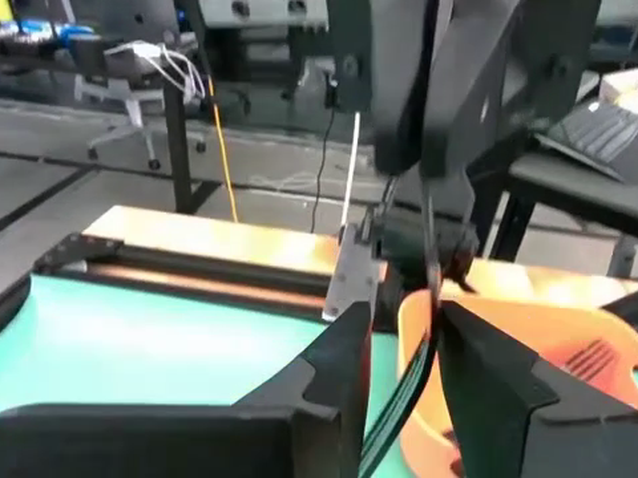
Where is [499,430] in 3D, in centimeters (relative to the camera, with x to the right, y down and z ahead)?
(2.9, 3.0, 6.5)

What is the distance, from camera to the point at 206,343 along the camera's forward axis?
400mm

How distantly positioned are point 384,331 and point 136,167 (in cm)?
247.1

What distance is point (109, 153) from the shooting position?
8.819 ft

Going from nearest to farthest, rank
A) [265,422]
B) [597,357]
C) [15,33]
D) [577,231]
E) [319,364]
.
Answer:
[265,422]
[319,364]
[597,357]
[15,33]
[577,231]

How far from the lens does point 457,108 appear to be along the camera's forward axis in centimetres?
6.7

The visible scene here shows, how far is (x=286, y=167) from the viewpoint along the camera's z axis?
8.917 feet

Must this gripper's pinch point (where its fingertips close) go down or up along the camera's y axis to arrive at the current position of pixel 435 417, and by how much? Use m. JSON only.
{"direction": "down", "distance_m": 0.130}

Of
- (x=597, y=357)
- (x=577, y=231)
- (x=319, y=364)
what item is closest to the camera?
(x=319, y=364)

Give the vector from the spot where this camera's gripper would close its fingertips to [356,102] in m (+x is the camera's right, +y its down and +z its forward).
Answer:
(-0.009, -0.062, 0.025)

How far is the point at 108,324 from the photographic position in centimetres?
40.9

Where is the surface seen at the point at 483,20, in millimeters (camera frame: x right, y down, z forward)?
(29, -39, 74)

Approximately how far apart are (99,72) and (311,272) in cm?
155.9

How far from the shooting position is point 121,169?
2557 mm

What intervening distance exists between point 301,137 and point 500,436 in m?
3.214

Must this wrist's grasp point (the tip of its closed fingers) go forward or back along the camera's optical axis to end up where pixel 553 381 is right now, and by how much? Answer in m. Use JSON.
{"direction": "back", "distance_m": 0.046}

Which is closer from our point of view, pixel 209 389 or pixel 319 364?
pixel 319 364

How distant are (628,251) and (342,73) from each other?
1.192m

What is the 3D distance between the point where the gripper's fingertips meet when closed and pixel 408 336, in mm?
253

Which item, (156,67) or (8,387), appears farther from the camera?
(156,67)

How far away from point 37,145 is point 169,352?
113.79 inches

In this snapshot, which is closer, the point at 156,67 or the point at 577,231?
the point at 156,67

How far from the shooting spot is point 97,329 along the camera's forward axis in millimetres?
406

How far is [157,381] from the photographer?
36.6 centimetres

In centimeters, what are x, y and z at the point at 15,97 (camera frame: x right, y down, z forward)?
(-216.5, -101.6, 329.8)

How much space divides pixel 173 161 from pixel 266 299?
1804 millimetres

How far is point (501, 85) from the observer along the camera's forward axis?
0.082m
